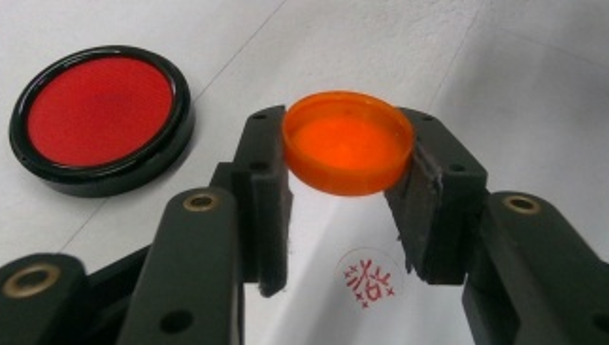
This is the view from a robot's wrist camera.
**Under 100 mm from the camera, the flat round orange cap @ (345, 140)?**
Yes.

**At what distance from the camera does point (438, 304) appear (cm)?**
Looks like 13.7 cm.

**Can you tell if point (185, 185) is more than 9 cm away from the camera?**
Yes.

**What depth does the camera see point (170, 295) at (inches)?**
Maybe 2.2 in.

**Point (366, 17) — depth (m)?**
Depth: 0.212 m.

